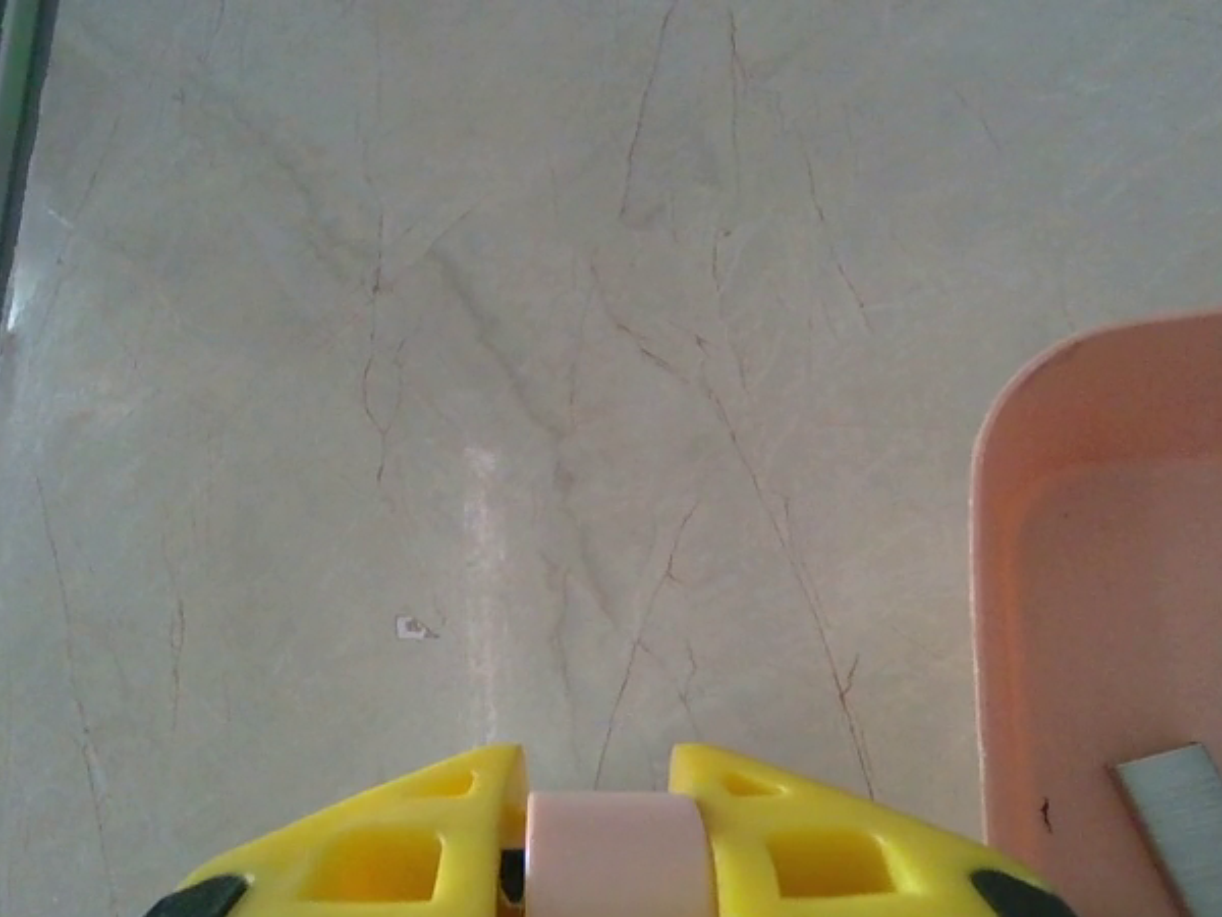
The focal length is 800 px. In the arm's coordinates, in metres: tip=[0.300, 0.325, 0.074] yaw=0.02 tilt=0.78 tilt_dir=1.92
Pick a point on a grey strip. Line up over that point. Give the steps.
Grey strip: at (1194, 826)
Spot straight below the gripper: (597, 793)
Offset right in the picture ≈ 0.074 m
Offset up in the picture ≈ -0.007 m
Picture right, in the arm's axes = (cos(yaw), sin(yaw)) = (cos(0.02), sin(0.02)) = (1.000, 0.020)
Picture up, in the arm's axes = (-sin(yaw), cos(yaw)) = (-0.020, 1.000)
Move = offset right × picture right + offset up × picture up = 0.074 × (1.000, 0.020) + (-0.007) × (-0.020, 1.000) = (0.074, -0.006) m
Target = tip + move = (0.300, 0.325) + (0.074, -0.006) = (0.374, 0.319) m
Length of the move = √(0.074² + (-0.006)²) = 0.074 m
Lined up already (within 0.02 m)? 0.074 ≥ 0.02, so no
